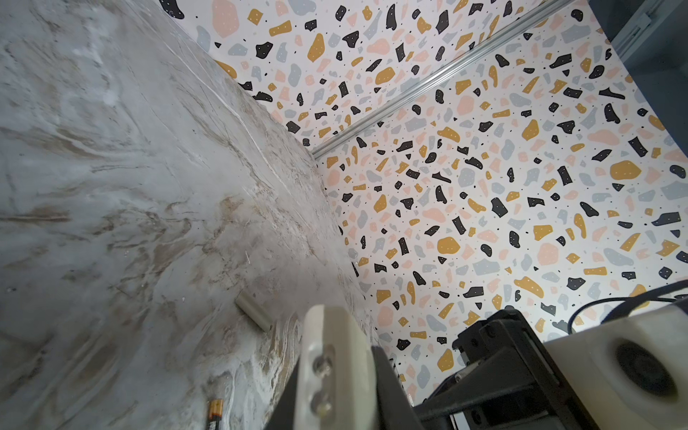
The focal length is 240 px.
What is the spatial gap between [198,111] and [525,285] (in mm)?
887

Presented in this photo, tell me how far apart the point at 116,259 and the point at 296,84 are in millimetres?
600

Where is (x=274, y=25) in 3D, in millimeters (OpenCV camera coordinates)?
(-138, -394, 509)

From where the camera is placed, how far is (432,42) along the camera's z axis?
0.700 metres

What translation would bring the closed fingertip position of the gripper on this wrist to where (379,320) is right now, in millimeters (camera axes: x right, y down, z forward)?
(133, 242, 704)

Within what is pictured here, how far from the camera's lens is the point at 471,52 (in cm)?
78.2

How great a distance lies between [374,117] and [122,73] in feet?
2.417

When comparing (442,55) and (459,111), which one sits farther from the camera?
(459,111)

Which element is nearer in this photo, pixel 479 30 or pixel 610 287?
pixel 610 287

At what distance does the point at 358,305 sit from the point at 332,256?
148 mm

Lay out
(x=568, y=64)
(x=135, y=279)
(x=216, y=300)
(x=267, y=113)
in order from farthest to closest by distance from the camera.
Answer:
(x=568, y=64) → (x=267, y=113) → (x=216, y=300) → (x=135, y=279)

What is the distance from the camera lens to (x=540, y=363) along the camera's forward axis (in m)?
0.148

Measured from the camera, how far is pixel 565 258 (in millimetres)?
684

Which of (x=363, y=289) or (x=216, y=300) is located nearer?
(x=216, y=300)

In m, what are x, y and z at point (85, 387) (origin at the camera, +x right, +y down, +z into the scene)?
(-0.157, 0.093, 0.148)

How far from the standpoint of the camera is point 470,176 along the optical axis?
78.0cm

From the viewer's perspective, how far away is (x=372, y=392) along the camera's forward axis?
0.218ft

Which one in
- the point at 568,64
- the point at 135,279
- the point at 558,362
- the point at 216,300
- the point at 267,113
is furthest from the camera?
the point at 568,64

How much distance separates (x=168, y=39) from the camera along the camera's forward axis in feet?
1.212

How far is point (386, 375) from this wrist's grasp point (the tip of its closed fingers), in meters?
0.025

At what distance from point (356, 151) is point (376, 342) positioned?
612 millimetres

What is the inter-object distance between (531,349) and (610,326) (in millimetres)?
58

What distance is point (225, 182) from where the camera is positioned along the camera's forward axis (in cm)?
35.7

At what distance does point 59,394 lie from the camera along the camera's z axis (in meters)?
0.138

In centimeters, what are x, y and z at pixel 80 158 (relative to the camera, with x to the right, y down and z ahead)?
(-21.1, -5.2, 19.6)

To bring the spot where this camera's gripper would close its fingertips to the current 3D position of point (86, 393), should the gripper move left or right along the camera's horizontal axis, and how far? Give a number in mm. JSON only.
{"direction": "left", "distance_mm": 155}

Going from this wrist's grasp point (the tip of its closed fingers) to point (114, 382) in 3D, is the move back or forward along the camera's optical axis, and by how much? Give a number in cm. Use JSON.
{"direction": "forward", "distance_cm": 6.7}
